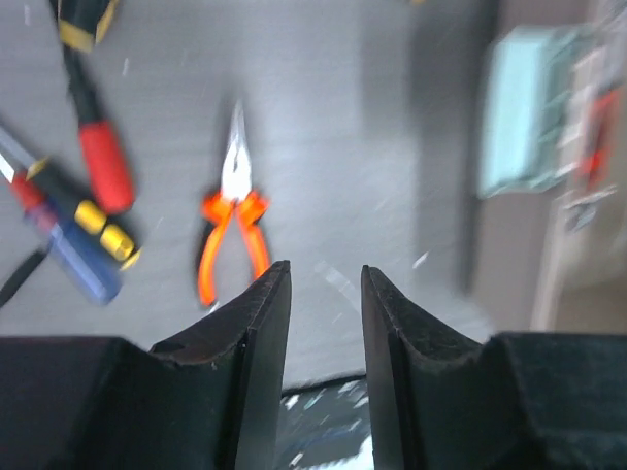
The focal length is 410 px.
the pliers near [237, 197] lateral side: Left.
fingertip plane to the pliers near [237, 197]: 0.115 meters.
